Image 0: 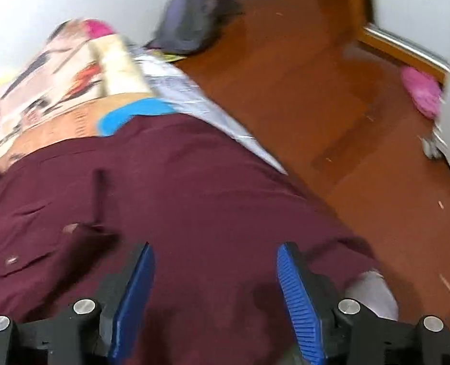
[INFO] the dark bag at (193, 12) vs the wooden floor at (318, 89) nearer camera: wooden floor
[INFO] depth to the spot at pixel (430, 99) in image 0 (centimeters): 73
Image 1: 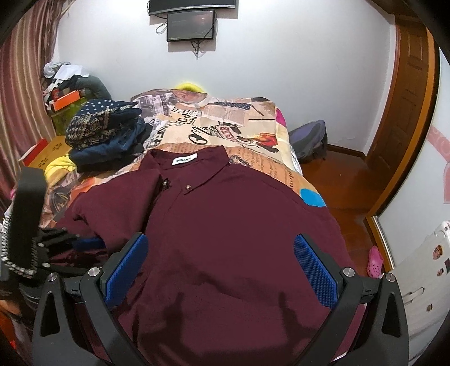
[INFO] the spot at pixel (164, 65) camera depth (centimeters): 121
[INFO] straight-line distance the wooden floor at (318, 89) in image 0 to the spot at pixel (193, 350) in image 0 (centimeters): 100
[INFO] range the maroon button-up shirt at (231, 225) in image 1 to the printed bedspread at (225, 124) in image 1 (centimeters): 56
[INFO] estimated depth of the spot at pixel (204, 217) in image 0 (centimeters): 21
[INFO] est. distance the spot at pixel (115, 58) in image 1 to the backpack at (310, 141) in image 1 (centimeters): 196
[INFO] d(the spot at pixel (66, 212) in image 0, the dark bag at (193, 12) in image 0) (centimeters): 134
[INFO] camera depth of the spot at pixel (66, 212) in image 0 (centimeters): 22
